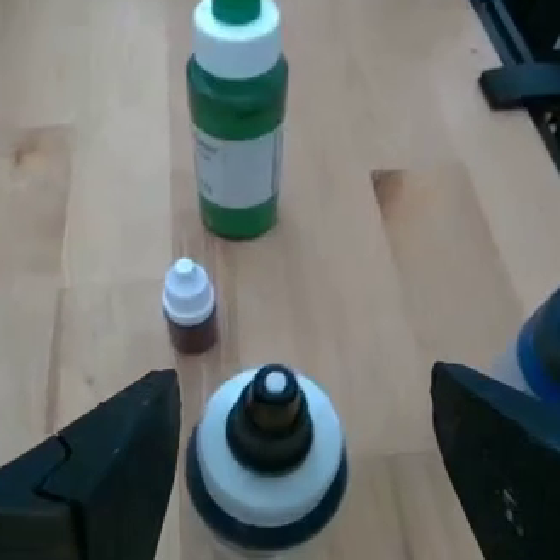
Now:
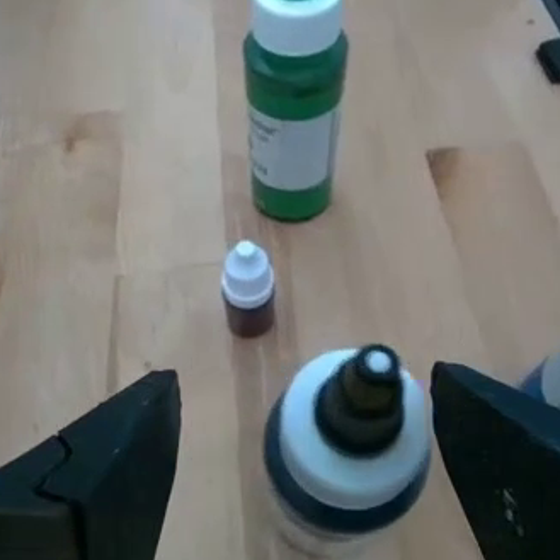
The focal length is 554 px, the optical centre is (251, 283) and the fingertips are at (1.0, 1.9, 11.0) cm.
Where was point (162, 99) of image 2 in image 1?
[114, 112]
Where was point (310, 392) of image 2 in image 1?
[223, 413]
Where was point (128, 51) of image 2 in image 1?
[81, 65]
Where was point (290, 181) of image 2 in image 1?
[234, 199]
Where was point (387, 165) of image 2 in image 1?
[333, 185]
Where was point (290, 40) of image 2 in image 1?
[230, 62]
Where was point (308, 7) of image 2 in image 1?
[248, 32]
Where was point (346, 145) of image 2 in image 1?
[290, 165]
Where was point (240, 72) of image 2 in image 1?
[184, 91]
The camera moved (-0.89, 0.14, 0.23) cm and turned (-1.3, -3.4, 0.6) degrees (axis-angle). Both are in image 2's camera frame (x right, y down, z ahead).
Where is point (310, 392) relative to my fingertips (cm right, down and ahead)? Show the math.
Match in image 1: (223, 413)
Lens distortion: small
Without the rotation = (223, 413) rotated by (1.3, 3.4, -0.6) degrees = (257, 400)
Shift in x = 257 − 310 = -53 px
Pixels from centre = 257 − 251 = 6 px
Depth = (focal length × move right − pixels from centre × move ahead) ÷ shift = (554 × (-0.89) − 6 × 0.23) ÷ (-53) = (-493.06 − 1.38) ÷ (-53) = -494.44 ÷ (-53) = 9.3 cm
Right of the camera = (x − centre x) × depth ÷ focal length = (310 − 251) × 9.3 ÷ 554 = 1.0 cm
Down from the camera = (y − centre y) × depth ÷ focal length = (392 − 283) × 9.3 ÷ 554 = 1.8 cm
From the fingertips = (right, down, depth) − fingertips = (1.0, 1.8, 9.3) − (1.0, 1.9, 11.0) = (0.0, -0.1, -1.7) cm
If I closed now, would that point be between the fingertips? yes
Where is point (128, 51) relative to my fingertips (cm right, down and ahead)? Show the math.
Match in image 1: (81, 65)
Lens distortion: small, but there's too little parallax to triangulate reliably
Depth ≈ 30.0 cm
Right of the camera = (x − centre x) × depth ÷ focal length = (128 − 251) × 30.0 ÷ 554 = -6.7 cm
Down from the camera = (y − centre y) × depth ÷ focal length = (51 − 283) × 30.0 ÷ 554 = -12.6 cm
From the fingertips = (right, down, depth) − fingertips = (-6.7, -12.6, 30.0) − (1.0, 1.9, 11.0) = (-7.7, -14.5, 19.0) cm
If I closed now, would that point be between the fingertips? no
